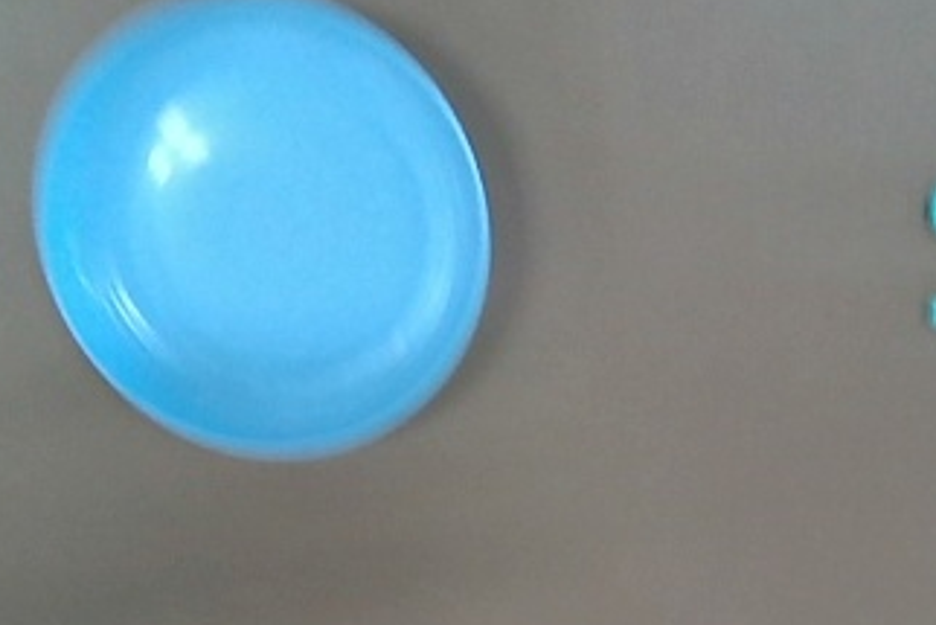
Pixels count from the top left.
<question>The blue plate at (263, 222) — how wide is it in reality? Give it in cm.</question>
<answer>19.8</answer>
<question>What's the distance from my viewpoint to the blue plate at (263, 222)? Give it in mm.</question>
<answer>507</answer>
